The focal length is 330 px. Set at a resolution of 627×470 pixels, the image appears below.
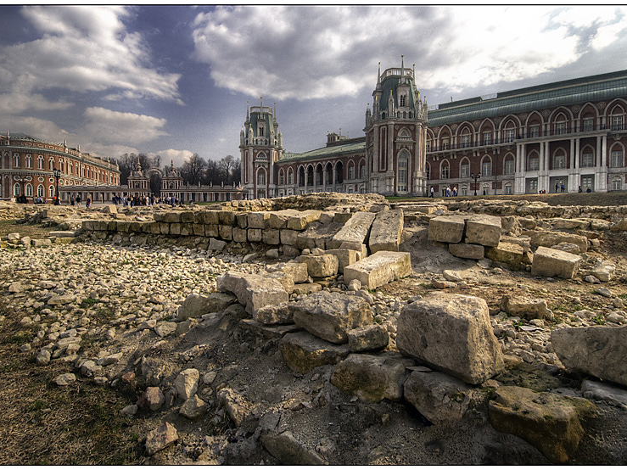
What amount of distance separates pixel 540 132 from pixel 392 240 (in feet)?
168

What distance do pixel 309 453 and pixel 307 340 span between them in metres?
1.05

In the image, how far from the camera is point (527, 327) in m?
3.50

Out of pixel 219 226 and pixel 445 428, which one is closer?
pixel 445 428

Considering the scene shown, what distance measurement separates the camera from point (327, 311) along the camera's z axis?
3.16 m

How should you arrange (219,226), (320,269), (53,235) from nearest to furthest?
(320,269), (219,226), (53,235)

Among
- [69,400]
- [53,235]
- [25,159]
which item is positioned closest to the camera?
[69,400]

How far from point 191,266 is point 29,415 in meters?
5.45

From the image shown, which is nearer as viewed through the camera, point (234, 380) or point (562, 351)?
point (562, 351)

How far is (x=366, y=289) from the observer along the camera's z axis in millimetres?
5159

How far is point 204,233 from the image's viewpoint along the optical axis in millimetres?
11258

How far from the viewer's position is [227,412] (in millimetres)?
2745

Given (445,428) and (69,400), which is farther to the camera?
(69,400)

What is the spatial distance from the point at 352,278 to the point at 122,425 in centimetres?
366

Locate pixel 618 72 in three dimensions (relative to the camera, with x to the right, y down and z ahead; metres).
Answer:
(38.77, -20.65, 43.17)

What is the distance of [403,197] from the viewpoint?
134 ft

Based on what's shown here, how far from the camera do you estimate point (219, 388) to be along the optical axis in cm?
303

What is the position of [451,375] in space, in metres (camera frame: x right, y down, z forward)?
(0.99, 1.01, 2.40)

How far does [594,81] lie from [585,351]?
59.3 metres

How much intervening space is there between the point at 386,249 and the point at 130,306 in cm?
493

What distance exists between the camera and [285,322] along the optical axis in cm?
366

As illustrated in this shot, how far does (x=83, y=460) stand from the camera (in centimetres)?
258

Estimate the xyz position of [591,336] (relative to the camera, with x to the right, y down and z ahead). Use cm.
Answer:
(191, 70, 233)
